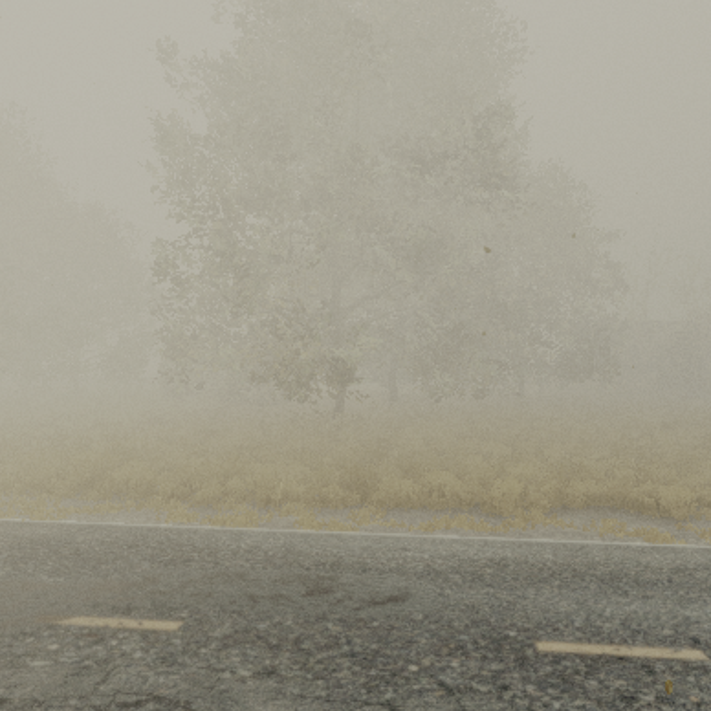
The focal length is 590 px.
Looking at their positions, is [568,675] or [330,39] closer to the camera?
[568,675]

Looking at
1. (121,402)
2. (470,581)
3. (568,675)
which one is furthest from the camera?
(121,402)

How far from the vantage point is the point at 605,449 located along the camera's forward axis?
17.5 meters

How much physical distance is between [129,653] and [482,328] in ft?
73.6

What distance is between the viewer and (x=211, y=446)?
1762 cm

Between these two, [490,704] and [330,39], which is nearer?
[490,704]

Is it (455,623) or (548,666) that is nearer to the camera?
(548,666)

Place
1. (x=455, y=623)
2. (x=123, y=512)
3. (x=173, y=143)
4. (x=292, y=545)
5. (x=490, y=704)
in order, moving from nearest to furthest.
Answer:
(x=490, y=704), (x=455, y=623), (x=292, y=545), (x=123, y=512), (x=173, y=143)

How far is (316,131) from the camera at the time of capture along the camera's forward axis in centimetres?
1842

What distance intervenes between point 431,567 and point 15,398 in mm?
29683

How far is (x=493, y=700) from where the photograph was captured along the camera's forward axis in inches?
193

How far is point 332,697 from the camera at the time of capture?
16.3 feet

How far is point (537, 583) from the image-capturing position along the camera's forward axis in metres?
7.27

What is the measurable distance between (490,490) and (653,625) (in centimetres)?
628

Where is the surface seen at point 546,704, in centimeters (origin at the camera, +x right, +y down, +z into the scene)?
(152, 272, 484)

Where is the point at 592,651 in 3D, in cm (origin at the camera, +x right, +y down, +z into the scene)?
(221, 271, 562)

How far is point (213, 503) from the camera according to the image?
38.8 ft

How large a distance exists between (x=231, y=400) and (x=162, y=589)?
23.9 m

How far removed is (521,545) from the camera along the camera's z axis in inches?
351

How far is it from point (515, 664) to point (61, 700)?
12.4ft

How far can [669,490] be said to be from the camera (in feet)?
35.6

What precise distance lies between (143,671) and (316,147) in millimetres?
19126
